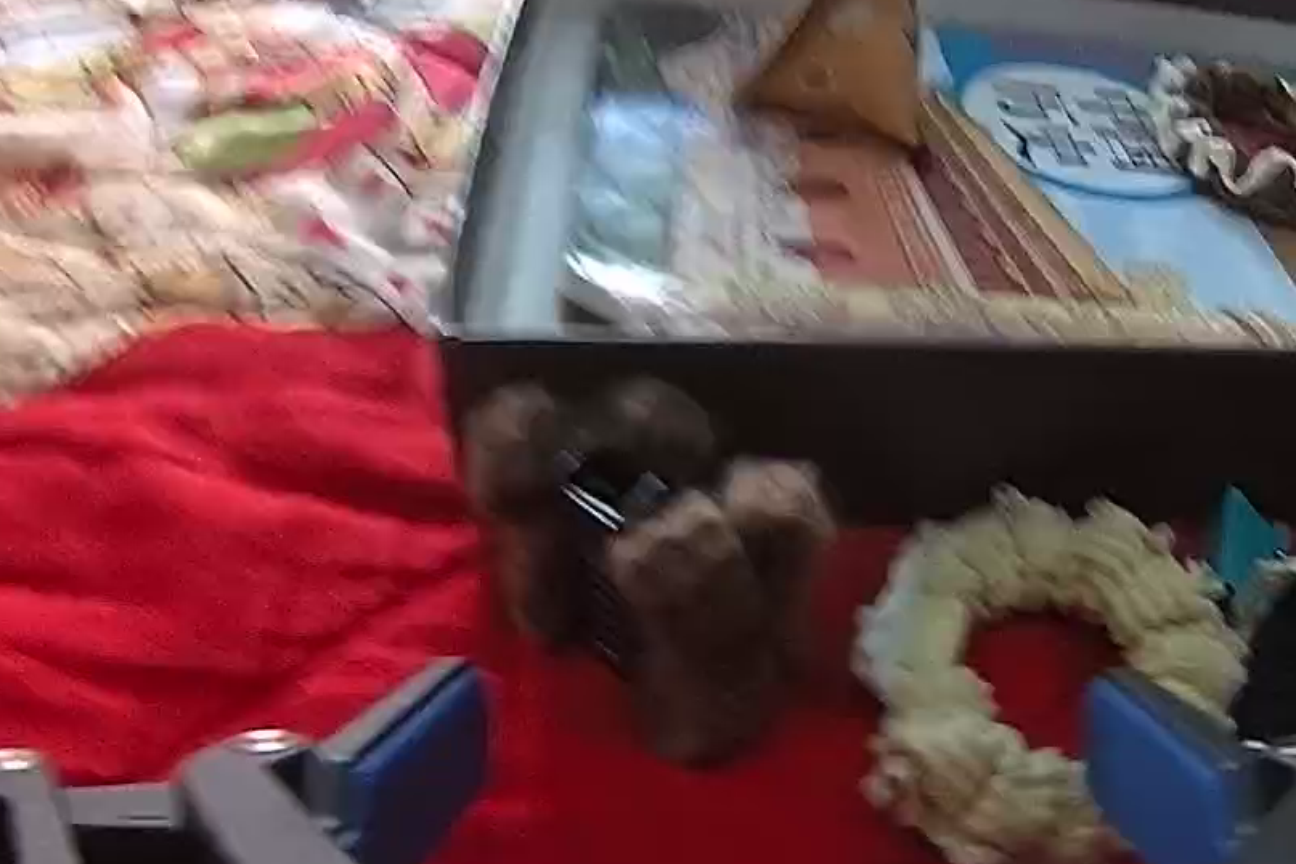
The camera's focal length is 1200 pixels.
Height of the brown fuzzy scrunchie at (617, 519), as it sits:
3.7 cm
